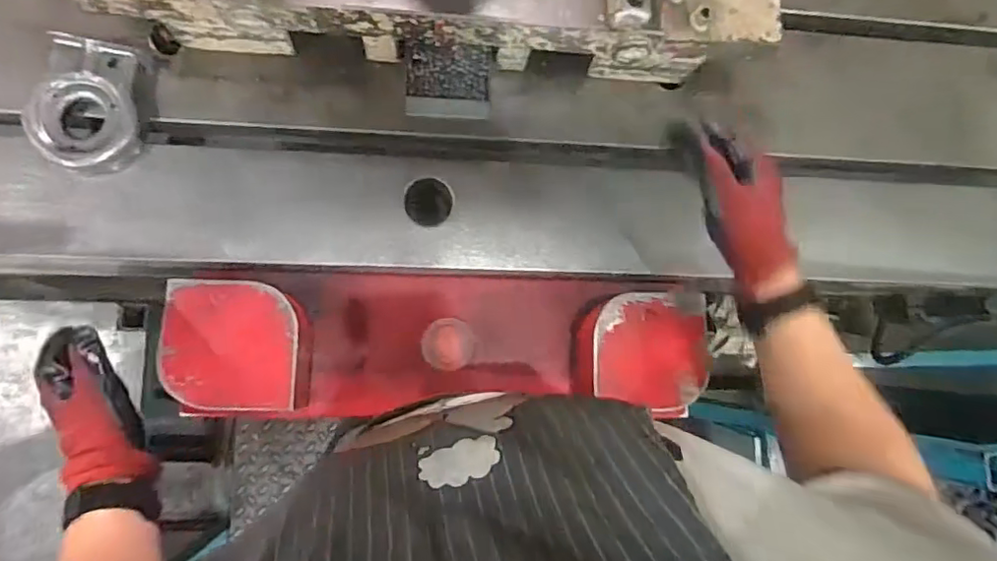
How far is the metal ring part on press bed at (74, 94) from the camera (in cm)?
54.5
